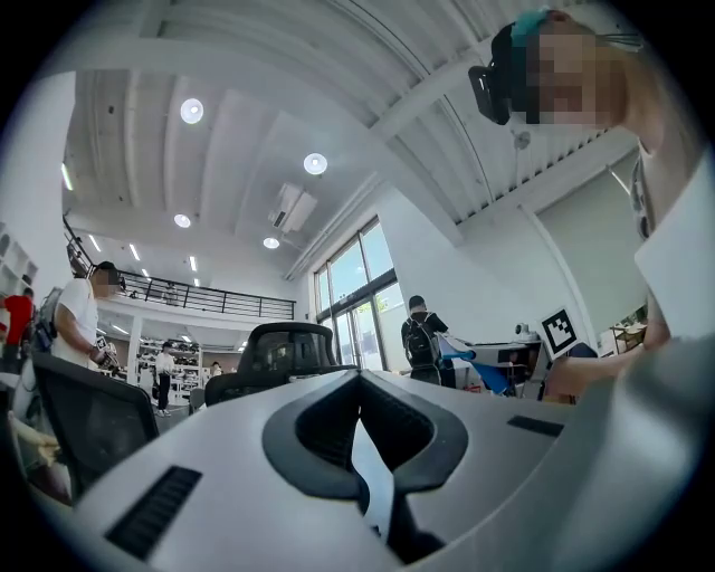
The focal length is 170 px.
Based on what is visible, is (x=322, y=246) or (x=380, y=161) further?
(x=322, y=246)

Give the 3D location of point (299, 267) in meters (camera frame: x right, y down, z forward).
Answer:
(-1.983, -0.721, 5.871)

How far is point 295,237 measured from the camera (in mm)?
5355

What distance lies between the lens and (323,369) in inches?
19.24

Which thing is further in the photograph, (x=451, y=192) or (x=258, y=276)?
(x=258, y=276)

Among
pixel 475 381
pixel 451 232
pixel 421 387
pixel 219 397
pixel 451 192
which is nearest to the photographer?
pixel 421 387

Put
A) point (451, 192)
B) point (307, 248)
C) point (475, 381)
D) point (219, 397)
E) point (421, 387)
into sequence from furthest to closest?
point (307, 248) > point (451, 192) > point (475, 381) > point (219, 397) > point (421, 387)

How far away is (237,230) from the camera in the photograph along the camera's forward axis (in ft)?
15.190

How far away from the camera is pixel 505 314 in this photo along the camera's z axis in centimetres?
171.7

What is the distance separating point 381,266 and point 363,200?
5.729 ft

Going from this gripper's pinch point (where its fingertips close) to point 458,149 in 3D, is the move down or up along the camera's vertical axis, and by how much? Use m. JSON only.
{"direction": "up", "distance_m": 1.432}

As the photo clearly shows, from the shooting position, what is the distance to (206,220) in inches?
155.86

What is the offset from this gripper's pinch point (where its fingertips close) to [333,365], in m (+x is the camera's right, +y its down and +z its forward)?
(-0.083, 0.216, 0.437)

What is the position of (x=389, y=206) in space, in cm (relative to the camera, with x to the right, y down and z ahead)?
(75.9, -182.0, 350.7)

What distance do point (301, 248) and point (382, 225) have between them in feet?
10.496

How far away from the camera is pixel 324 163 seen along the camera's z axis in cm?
322.1

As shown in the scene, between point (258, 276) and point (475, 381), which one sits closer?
point (475, 381)

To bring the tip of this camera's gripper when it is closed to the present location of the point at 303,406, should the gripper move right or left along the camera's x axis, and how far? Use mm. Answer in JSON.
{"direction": "left", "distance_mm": 31}

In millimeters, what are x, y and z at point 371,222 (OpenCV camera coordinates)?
(424, -1695, 4234)

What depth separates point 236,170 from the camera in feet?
9.988

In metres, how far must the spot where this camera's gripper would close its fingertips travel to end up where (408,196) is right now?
1.777

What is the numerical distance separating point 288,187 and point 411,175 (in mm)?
3497

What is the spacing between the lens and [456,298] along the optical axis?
2.238 meters

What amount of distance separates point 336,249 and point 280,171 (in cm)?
264.5

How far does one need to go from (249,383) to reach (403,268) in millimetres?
2965

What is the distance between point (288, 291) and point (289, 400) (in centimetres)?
647.3

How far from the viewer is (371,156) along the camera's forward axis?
1.141 m
